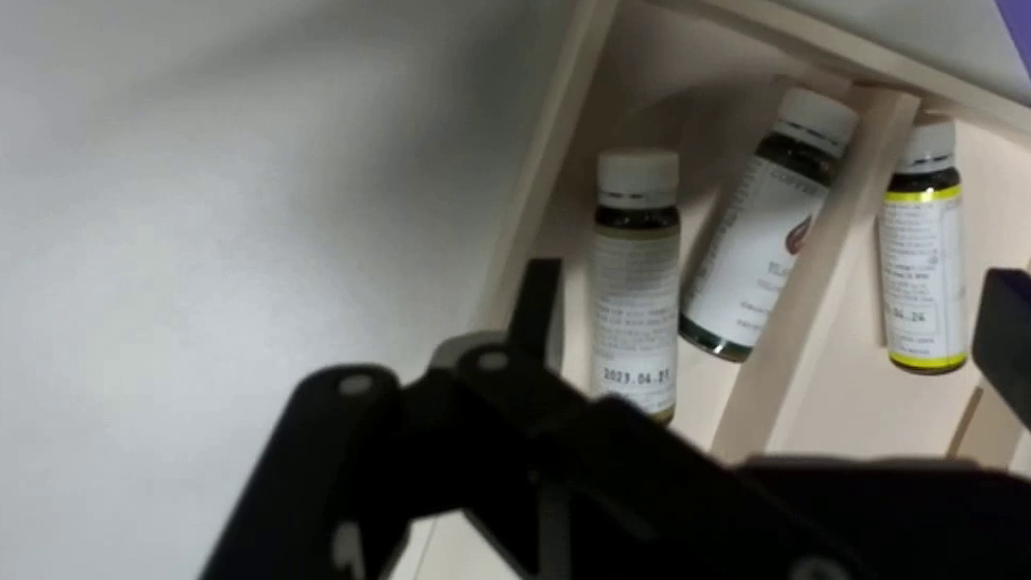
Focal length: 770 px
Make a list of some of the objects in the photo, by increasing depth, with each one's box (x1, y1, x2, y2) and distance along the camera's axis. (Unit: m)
small glass bottle: [590, 149, 680, 424]; 0.206 m
small glass bottle: [679, 89, 858, 362]; 0.210 m
small glass bottle: [878, 114, 968, 374]; 0.223 m

